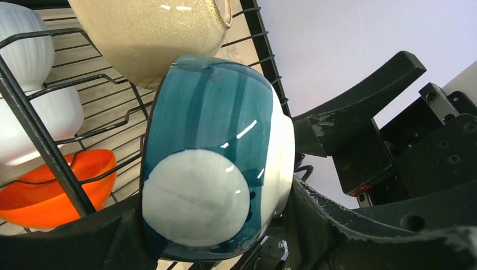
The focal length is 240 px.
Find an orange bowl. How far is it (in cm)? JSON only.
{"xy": [37, 207], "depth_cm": 21.1}
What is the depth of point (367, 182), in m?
0.175
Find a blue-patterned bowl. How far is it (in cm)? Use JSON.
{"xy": [217, 167], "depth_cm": 9.0}
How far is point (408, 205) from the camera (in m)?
0.119
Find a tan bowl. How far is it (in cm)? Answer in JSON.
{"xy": [143, 32], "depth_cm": 12.3}
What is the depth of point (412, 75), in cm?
14.9
